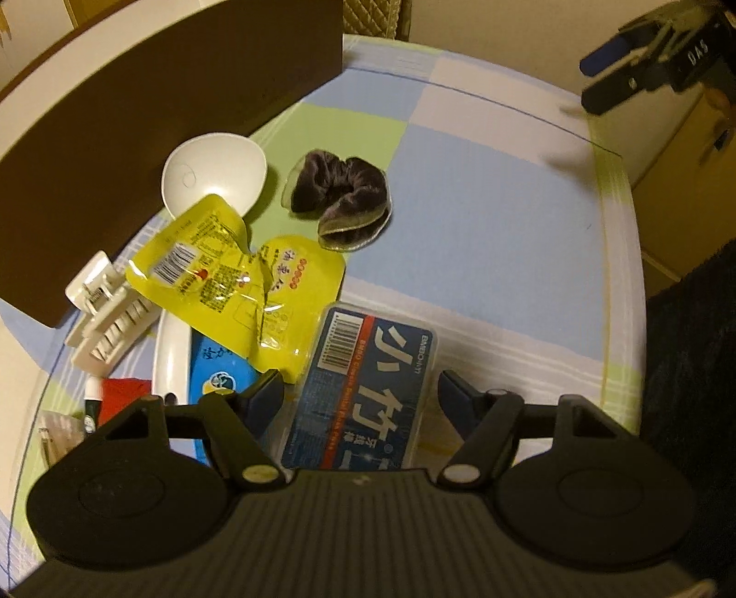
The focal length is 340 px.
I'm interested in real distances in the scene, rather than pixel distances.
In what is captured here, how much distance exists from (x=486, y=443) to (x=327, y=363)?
8.4 cm

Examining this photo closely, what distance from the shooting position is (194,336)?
16.5 centimetres

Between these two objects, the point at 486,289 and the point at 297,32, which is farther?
the point at 297,32

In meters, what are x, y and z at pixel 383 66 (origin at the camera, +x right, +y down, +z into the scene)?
(0.022, -0.230, 0.294)

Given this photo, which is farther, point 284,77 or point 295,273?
point 284,77

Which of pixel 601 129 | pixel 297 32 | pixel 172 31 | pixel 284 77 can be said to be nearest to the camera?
pixel 172 31

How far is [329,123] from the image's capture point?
0.253 metres

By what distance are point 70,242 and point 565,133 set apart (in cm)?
41.2

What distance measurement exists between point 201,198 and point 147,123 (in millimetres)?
64

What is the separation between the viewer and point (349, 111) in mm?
260

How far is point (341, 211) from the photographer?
0.174 m

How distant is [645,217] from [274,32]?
1027 millimetres

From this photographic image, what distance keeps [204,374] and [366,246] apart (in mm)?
116

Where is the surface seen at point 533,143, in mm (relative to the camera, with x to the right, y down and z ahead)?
(148, -130, 250)

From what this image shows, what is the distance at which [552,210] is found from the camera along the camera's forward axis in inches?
8.63

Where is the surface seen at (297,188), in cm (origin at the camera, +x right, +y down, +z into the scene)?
(-3.6, -5.9, 18.4)

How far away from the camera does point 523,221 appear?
21.4 cm

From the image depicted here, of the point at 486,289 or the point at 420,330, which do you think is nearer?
the point at 420,330

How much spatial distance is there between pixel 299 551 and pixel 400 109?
0.979 feet

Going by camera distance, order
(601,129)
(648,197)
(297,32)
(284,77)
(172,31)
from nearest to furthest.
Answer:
(172,31) → (297,32) → (284,77) → (601,129) → (648,197)

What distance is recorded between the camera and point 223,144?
0.198m

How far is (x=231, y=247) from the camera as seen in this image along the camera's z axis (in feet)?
0.579

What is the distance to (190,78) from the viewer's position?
168 mm
